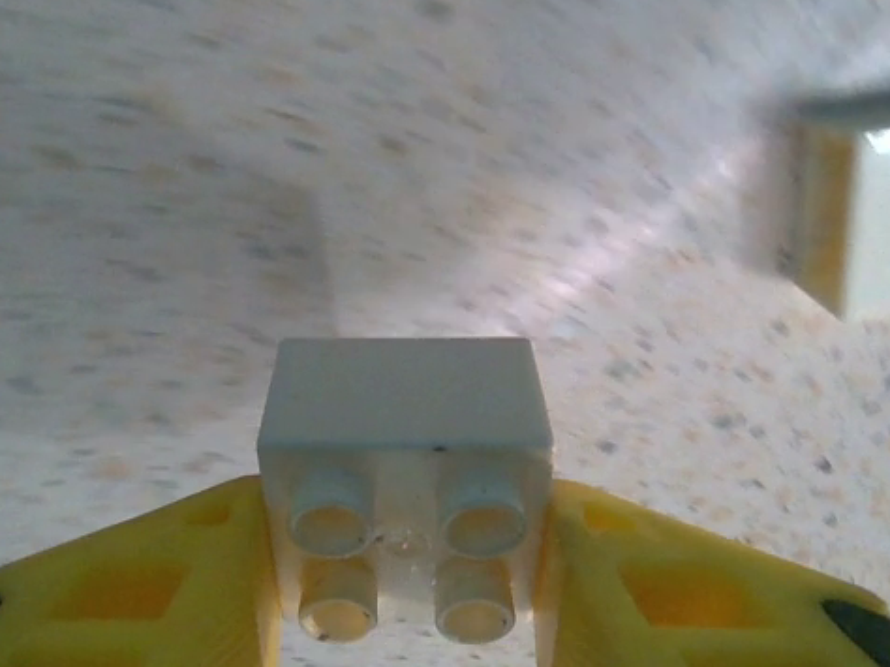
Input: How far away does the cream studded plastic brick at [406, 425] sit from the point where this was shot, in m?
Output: approx. 0.080m
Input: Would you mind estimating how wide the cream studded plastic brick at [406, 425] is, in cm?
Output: approx. 3.1cm
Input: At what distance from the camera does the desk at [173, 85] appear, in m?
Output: approx. 0.120m
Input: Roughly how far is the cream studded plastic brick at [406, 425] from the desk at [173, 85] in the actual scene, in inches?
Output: approx. 2.8in
